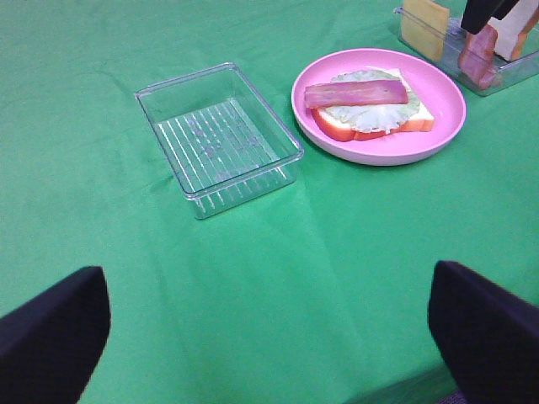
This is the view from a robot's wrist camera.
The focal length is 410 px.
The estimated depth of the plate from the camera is 19 inches.
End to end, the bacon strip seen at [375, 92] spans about 5 inches.
